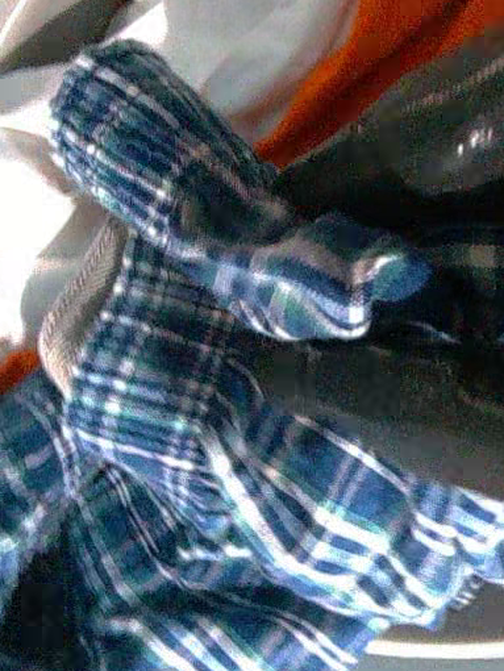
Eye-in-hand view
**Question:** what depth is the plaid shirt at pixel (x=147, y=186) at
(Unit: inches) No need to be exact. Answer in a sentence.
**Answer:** Looking through the camera, the plaid shirt at pixel (x=147, y=186) is about 3 inches away.

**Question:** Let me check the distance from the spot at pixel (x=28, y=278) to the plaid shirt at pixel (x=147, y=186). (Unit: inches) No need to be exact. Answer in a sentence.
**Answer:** The distance from the spot at pixel (x=28, y=278) to the plaid shirt at pixel (x=147, y=186) is 3 inches.

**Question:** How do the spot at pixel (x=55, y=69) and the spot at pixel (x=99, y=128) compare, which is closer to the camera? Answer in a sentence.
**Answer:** Of the spot at pixel (x=55, y=69) and the spot at pixel (x=99, y=128), the camera is closer to the spot at pixel (x=99, y=128).

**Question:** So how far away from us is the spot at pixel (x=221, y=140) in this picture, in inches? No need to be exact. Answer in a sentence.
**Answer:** From where the picture was taken, the spot at pixel (x=221, y=140) is about 3 inches away.

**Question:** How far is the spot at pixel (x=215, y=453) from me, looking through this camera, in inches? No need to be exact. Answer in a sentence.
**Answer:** From the viewpoint of this photo, the spot at pixel (x=215, y=453) is 4 inches away.

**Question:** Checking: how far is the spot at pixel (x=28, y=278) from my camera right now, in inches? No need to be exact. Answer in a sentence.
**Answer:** The z-distance from the camera to the spot at pixel (x=28, y=278) is 5 inches.

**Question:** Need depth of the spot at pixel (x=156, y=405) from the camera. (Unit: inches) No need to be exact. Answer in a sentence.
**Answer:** In camera coordinates, the spot at pixel (x=156, y=405) has a depth of 4 inches.

